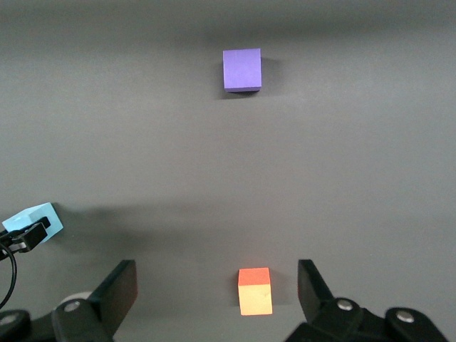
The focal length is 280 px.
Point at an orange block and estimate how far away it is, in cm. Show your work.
Position in the image: (254, 284)
Opposite edges: (253, 269), (255, 314)
Apparent size = √((255 − 253)² + (314 − 269)²) = 45 px
Real size ≈ 8.2 cm
Distance from the camera = focal length × real size / apparent size = 280 × 8.2 / 45 = 51.0 cm
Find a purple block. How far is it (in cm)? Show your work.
Position in the image: (241, 63)
Opposite edges: (241, 49), (243, 91)
Apparent size = √((243 − 241)² + (91 − 49)²) = 42 px
Real size ≈ 6.4 cm
Distance from the camera = focal length × real size / apparent size = 280 × 6.4 / 42 = 42.7 cm
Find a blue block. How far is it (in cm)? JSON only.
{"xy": [29, 215], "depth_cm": 50.9}
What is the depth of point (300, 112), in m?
0.50
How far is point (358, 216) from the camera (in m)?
0.53
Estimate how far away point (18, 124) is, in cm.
54.7
